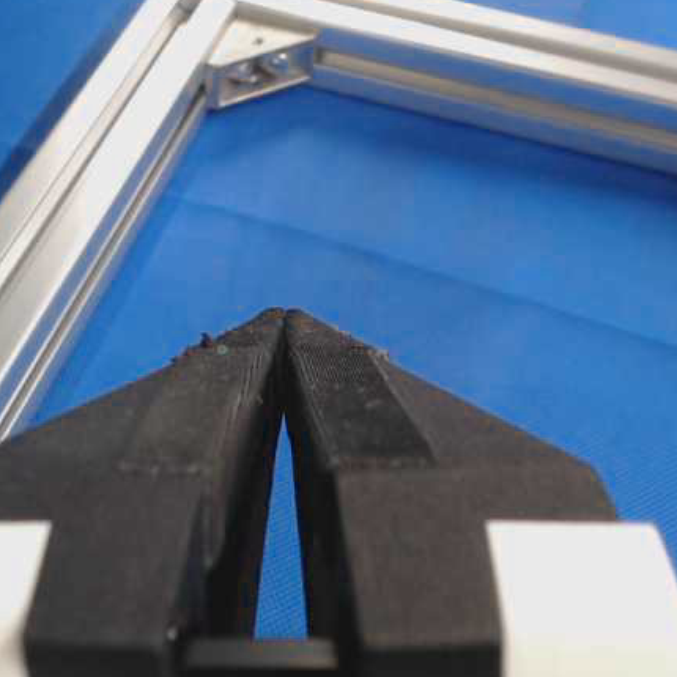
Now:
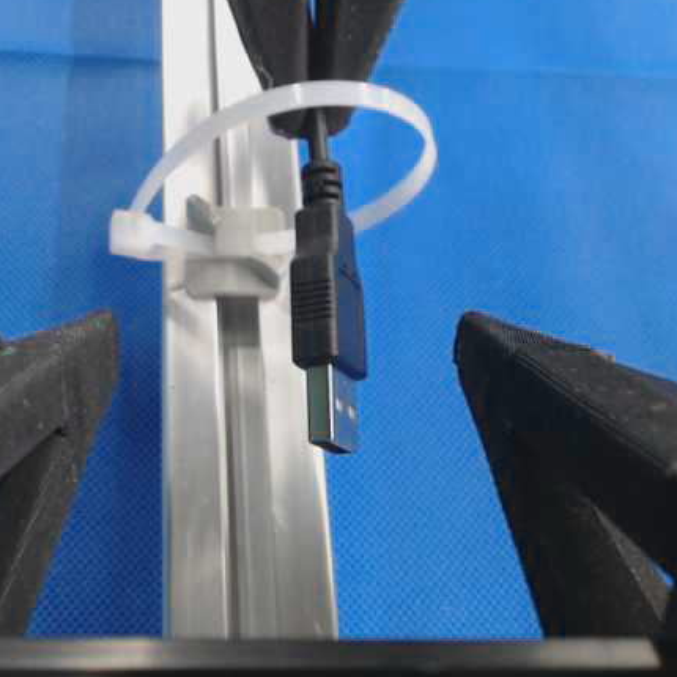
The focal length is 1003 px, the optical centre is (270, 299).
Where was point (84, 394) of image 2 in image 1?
on the gripper
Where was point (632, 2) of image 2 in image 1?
out of view
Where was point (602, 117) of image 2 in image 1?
out of view
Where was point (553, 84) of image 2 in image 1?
out of view
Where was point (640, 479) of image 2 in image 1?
on the gripper
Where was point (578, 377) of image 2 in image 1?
on the gripper
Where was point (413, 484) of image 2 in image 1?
out of view
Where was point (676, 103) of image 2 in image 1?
out of view
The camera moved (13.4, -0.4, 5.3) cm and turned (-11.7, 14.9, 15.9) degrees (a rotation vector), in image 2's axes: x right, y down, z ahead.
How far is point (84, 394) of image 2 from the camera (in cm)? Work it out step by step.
In image 1: it moves with the camera, so can't triangulate
Depth ≈ 14.1 cm
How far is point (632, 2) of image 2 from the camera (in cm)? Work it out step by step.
In image 1: out of view, so can't triangulate
Depth ≈ 29.6 cm
